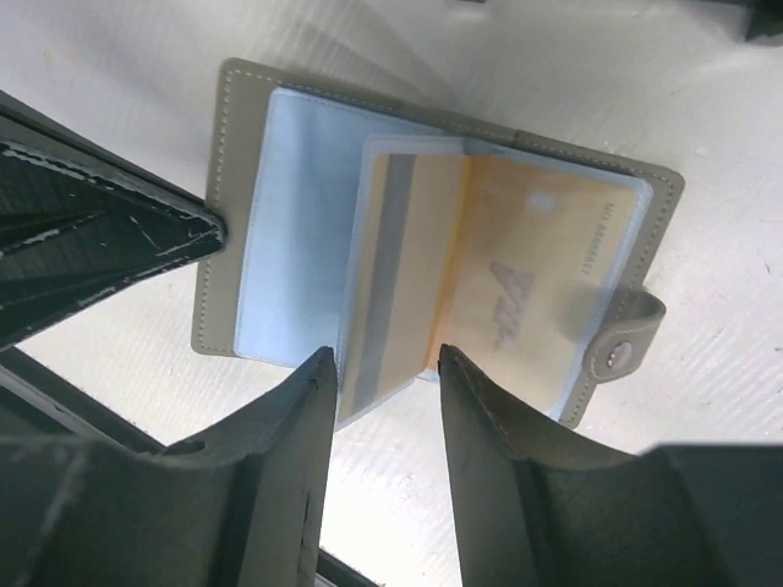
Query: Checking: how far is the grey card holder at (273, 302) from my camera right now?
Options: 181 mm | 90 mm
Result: 181 mm
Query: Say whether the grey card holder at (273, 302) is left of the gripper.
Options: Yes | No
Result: Yes
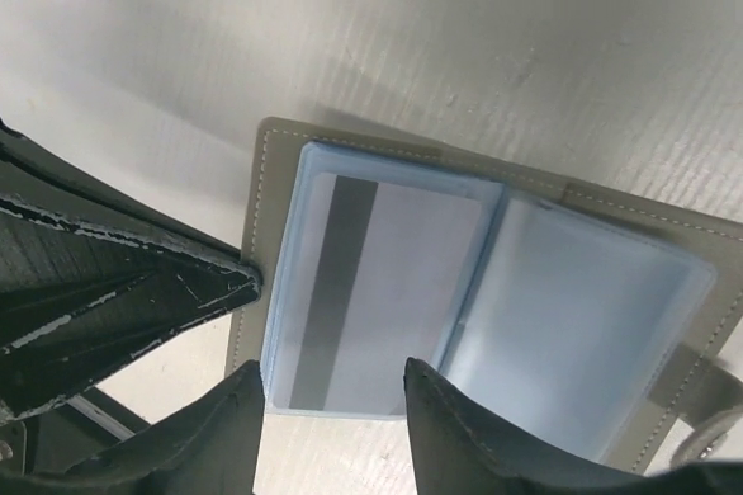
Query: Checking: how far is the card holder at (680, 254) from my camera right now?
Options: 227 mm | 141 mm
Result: 141 mm
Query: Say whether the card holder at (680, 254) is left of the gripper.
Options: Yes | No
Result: No
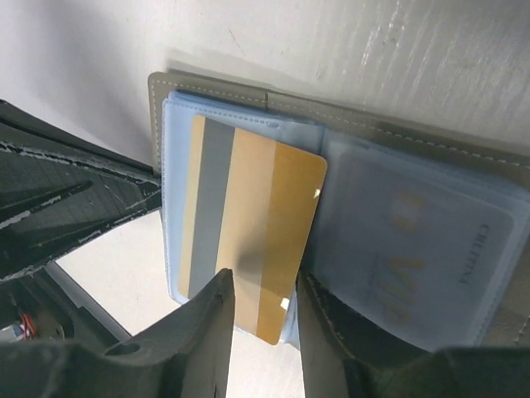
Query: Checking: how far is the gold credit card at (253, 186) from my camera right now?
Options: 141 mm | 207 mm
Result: 141 mm
